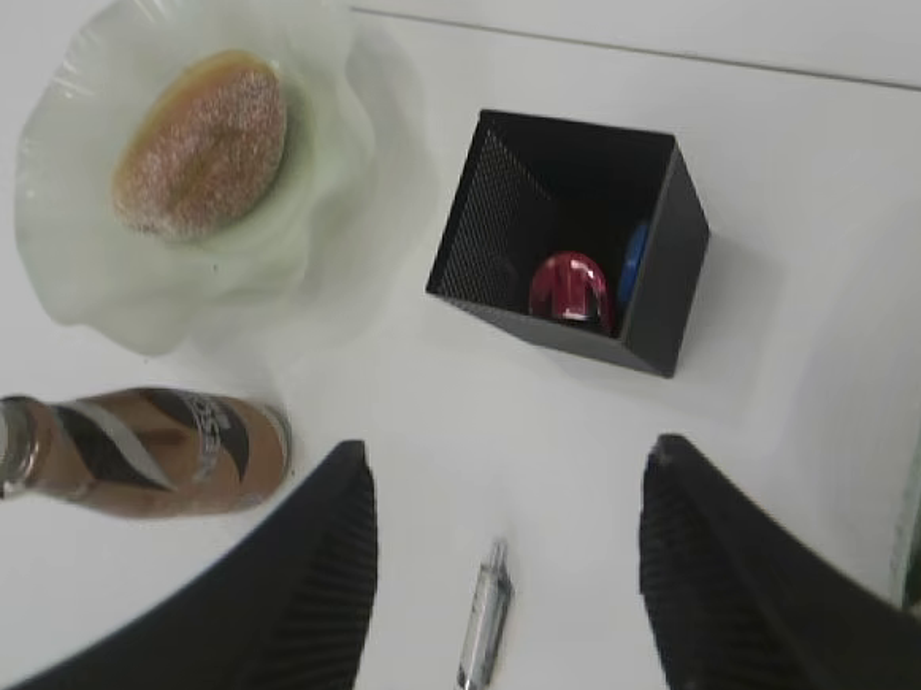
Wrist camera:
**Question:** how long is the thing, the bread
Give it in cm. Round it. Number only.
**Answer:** 11

